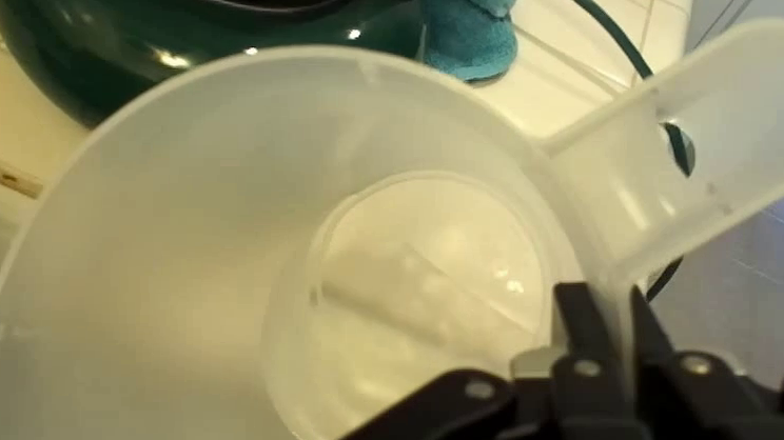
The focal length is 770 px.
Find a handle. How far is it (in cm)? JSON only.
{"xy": [758, 95], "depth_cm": 15.0}
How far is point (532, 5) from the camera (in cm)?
58.7
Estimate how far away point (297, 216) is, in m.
0.201
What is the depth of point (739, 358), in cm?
176.3
